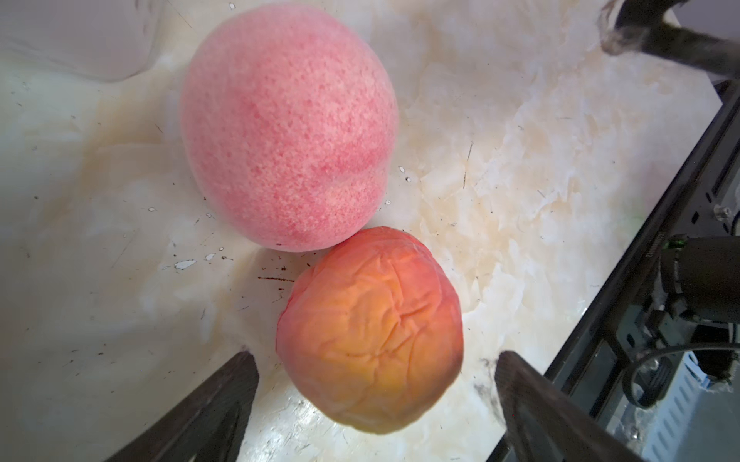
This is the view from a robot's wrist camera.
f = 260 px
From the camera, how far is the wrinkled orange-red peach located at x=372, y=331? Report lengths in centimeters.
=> It's roughly 8.1 cm from the lens.
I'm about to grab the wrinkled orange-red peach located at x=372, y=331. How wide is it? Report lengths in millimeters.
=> 63 mm, roughly.
